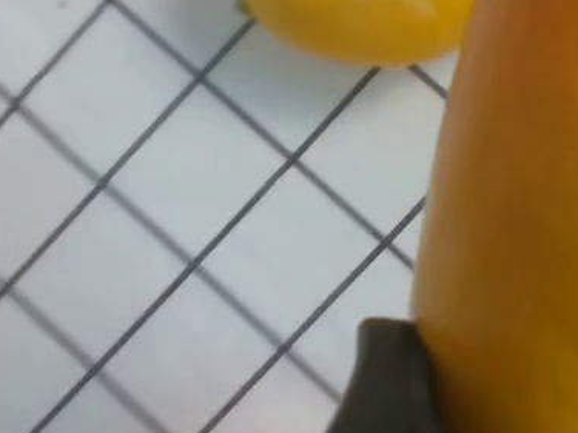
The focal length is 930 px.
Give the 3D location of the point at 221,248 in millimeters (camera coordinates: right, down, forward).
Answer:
(-21, 10, 291)

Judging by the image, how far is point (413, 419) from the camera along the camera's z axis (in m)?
0.085

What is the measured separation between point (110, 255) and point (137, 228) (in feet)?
0.040

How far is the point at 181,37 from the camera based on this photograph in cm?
29.0

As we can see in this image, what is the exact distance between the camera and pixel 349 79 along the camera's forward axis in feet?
0.926

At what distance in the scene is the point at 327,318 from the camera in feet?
0.939

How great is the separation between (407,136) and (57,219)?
0.113m

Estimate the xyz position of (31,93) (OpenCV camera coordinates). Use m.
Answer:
(-0.081, -0.039, 0.299)

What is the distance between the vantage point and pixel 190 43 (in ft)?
0.950

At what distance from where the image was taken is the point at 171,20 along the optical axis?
0.290m

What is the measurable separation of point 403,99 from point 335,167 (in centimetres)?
2.9

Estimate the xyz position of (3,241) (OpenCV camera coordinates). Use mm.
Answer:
(-90, 8, 302)

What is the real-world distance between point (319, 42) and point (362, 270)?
0.074 metres

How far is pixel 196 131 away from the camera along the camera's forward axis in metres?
0.291

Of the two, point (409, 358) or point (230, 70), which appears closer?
point (409, 358)

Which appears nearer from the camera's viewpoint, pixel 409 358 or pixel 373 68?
pixel 409 358

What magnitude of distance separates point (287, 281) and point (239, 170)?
0.123 feet

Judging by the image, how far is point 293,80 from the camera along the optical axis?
28.5cm

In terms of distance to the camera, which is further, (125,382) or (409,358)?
(125,382)

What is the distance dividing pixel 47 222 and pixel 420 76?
0.412 ft

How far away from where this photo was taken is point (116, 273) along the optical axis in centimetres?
29.7
